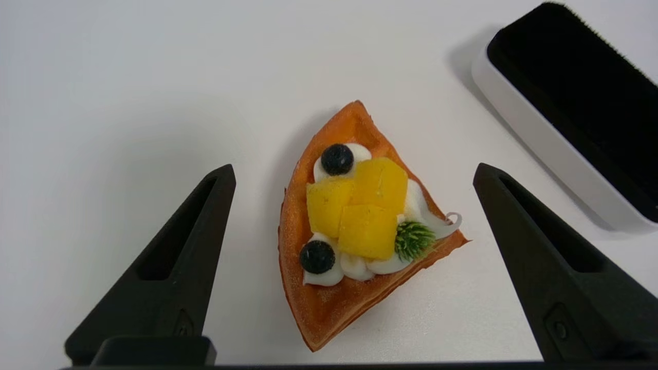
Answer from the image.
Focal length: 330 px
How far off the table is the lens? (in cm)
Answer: 17.1
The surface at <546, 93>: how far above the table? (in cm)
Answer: 2.8
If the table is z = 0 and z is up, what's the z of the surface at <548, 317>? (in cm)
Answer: 8.7
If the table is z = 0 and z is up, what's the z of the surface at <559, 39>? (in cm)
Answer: 3.1
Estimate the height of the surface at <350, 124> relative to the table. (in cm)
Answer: 3.7
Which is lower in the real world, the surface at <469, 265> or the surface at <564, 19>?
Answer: surface at <469, 265>
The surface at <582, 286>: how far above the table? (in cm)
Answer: 9.9
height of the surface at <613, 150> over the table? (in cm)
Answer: 2.8
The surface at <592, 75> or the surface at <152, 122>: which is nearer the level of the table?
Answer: surface at <152, 122>
